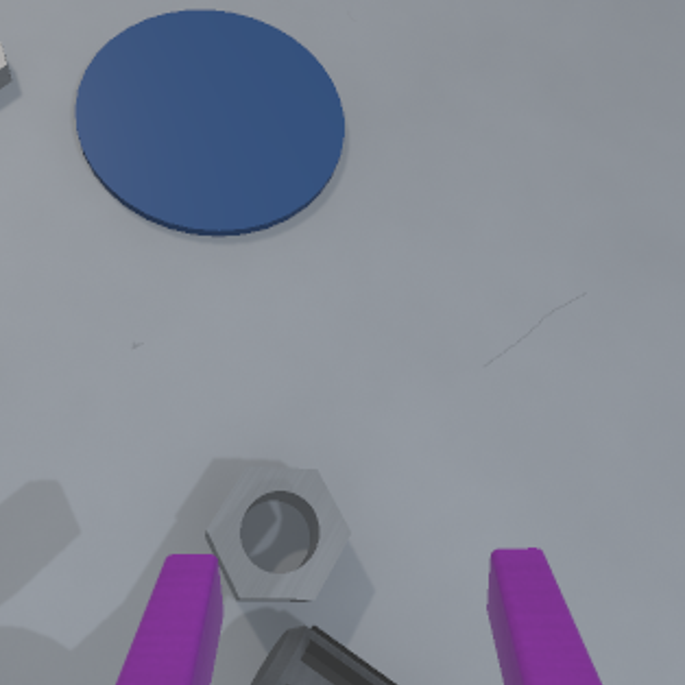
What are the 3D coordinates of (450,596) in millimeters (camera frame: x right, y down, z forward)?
(30, 70, 217)

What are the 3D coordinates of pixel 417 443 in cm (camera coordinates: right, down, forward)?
(2.2, 3.0, 23.0)

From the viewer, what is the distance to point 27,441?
210 millimetres

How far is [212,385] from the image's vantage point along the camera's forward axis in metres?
0.225

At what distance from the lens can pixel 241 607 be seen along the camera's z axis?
206 millimetres

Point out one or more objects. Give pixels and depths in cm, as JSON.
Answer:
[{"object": "nut", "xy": [313, 511], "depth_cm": 20.3}, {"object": "coaster", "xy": [210, 123], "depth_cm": 25.0}]

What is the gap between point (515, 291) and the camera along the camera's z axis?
255 millimetres

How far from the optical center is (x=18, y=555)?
20.1 cm

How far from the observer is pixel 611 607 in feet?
0.738

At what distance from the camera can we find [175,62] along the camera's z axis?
256mm

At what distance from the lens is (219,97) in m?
0.254
